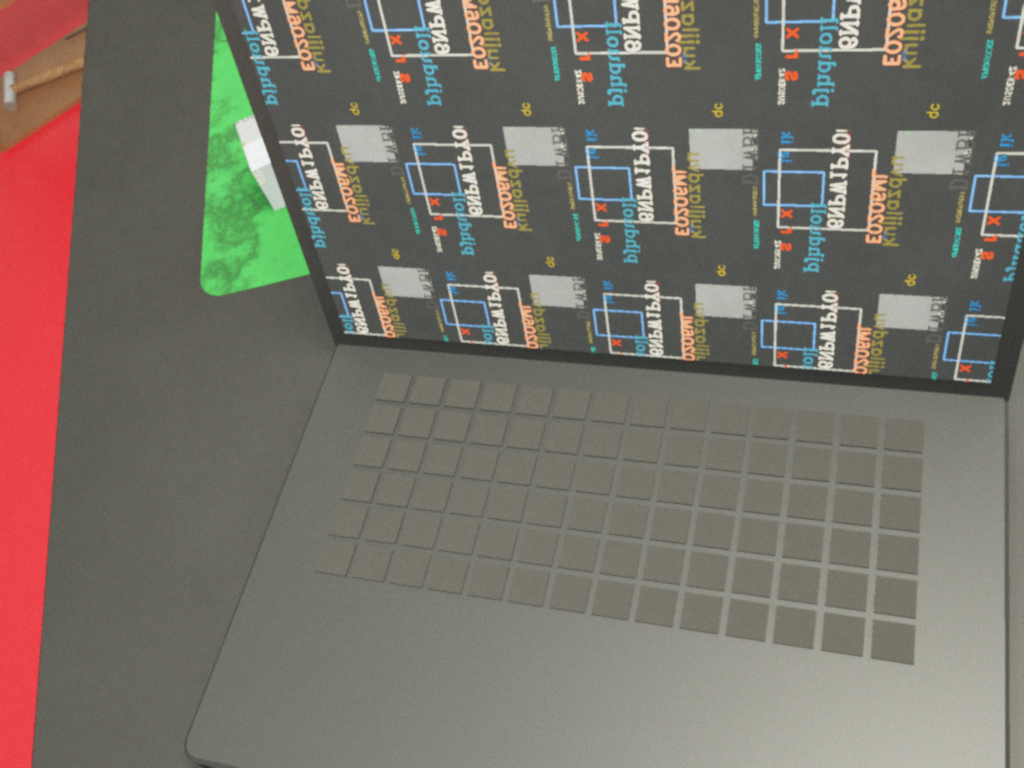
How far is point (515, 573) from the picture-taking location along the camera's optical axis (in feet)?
1.52

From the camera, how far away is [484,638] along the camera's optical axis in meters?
0.45

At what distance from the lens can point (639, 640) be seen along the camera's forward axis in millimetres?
437

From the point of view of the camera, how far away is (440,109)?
0.44m

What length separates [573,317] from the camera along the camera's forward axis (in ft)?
1.63

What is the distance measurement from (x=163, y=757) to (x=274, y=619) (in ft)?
0.25

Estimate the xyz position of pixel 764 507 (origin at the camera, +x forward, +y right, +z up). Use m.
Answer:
(0.456, 0.111, -0.054)

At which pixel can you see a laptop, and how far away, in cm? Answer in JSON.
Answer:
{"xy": [639, 386], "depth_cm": 50.4}

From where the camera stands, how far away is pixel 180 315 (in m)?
0.61

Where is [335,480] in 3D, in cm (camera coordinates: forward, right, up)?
(51.3, -8.7, -4.8)

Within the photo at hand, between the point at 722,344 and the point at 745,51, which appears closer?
the point at 745,51

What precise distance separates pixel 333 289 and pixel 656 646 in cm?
23.9

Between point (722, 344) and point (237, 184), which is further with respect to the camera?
point (237, 184)

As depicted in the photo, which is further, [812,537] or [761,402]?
[761,402]

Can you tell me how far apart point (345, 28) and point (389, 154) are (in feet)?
0.19

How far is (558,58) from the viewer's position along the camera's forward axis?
0.41 metres

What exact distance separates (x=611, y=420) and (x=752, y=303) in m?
0.09

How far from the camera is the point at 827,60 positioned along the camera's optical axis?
14.83 inches
